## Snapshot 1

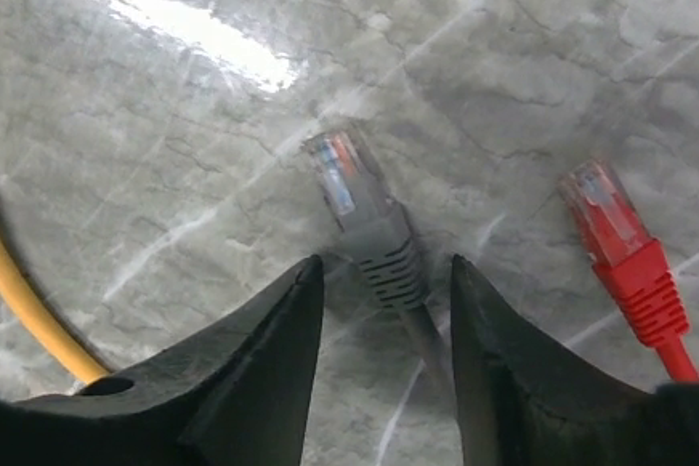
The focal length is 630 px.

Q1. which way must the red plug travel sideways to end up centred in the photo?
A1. left

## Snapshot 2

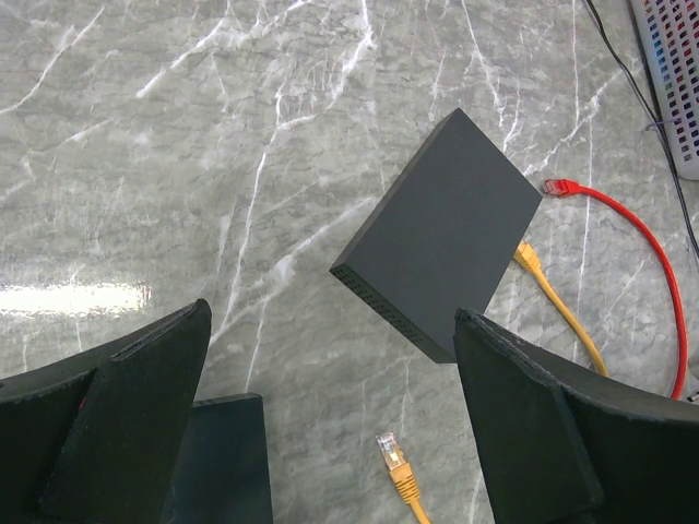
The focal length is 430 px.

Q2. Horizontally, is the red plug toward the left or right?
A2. right

